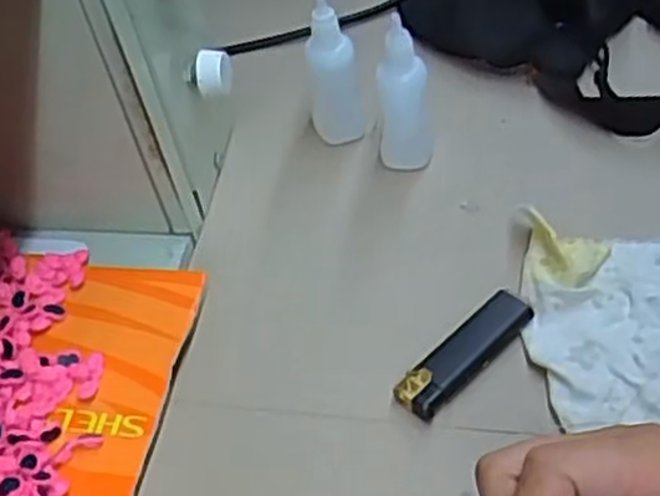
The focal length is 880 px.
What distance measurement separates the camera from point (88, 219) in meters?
0.50

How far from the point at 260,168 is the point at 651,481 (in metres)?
0.35

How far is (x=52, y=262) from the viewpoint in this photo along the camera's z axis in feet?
1.58

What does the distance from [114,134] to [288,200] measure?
0.416ft

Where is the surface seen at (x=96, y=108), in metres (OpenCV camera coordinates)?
(-0.111, -0.066, 0.429)

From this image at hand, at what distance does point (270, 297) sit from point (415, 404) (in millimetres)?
113

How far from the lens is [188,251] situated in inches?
19.42

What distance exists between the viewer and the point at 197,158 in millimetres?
521

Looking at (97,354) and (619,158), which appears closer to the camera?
(97,354)

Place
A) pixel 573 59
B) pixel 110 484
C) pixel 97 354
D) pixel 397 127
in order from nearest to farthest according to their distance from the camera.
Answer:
pixel 110 484 < pixel 97 354 < pixel 397 127 < pixel 573 59

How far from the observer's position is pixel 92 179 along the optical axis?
1.545 ft

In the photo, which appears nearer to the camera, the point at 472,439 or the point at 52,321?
the point at 472,439

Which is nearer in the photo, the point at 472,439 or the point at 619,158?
the point at 472,439

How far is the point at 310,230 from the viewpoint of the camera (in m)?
0.53

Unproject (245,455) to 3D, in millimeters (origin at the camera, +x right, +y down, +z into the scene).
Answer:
(-39, 97, 409)

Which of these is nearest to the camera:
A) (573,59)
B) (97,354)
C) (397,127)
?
(97,354)

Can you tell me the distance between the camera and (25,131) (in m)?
0.45

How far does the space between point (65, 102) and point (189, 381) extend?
14.5 centimetres

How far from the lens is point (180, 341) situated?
0.44m

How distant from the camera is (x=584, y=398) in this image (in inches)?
15.59

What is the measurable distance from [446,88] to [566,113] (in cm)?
7.9

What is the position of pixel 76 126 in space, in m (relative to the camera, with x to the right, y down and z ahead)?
(-0.124, -0.059, 0.440)

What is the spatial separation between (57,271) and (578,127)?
314mm
